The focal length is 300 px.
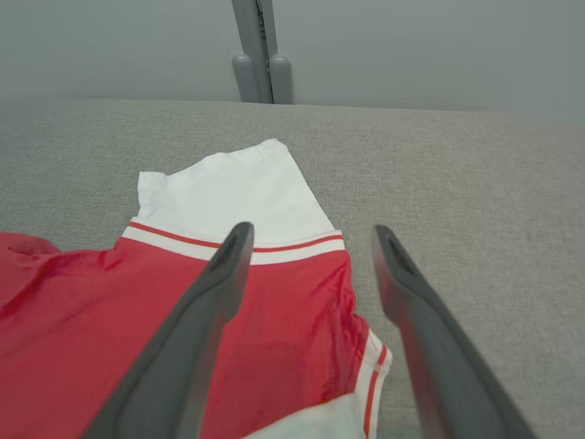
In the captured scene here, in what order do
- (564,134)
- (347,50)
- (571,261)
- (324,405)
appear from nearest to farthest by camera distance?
1. (324,405)
2. (571,261)
3. (564,134)
4. (347,50)

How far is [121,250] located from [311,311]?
145 mm

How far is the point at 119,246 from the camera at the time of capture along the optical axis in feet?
0.75

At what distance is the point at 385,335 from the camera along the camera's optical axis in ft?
0.62

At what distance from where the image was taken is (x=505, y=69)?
48.1 cm

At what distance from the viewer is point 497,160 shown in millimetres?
259

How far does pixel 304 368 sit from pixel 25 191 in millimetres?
281

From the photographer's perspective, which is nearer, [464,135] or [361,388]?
[361,388]

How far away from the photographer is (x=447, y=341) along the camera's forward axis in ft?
0.20

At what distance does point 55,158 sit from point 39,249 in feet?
0.34

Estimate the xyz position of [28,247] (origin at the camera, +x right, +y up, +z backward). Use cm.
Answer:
(-19.7, -2.1, -23.1)

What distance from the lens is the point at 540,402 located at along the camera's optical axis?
16.9 cm

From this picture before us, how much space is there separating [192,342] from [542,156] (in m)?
0.33

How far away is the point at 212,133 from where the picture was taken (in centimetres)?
29.6

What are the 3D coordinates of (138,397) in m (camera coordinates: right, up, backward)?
(-0.028, -0.033, -0.056)

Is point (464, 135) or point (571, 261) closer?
point (571, 261)

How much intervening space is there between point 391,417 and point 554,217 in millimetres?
205

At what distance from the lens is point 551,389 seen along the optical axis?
172mm

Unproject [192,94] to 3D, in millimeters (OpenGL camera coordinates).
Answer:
(-211, 264, -641)

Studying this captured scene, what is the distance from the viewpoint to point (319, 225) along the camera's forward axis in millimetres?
228

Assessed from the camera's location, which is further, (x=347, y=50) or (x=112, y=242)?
(x=347, y=50)

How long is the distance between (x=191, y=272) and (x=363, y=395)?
0.451 ft

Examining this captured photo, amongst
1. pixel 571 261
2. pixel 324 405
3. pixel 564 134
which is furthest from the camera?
pixel 564 134
